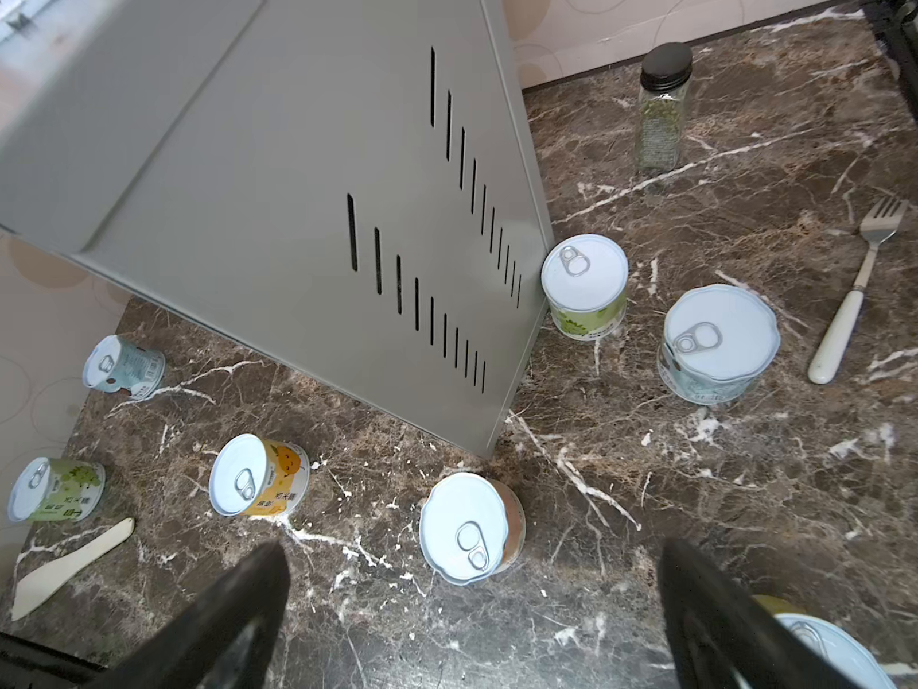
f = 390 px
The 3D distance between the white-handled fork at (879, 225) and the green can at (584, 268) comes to 24.2 centimetres.
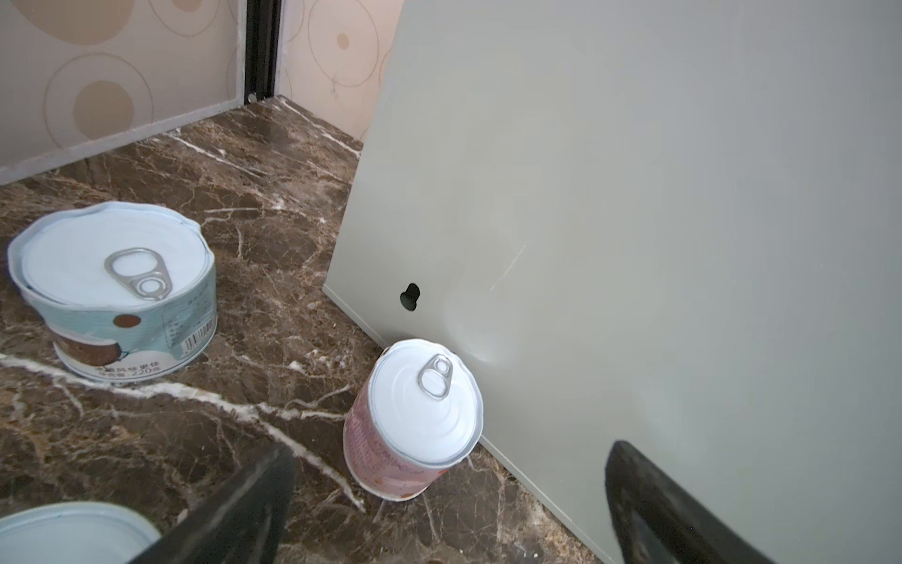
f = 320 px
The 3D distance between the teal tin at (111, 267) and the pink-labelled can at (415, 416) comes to 16.9 centimetres.
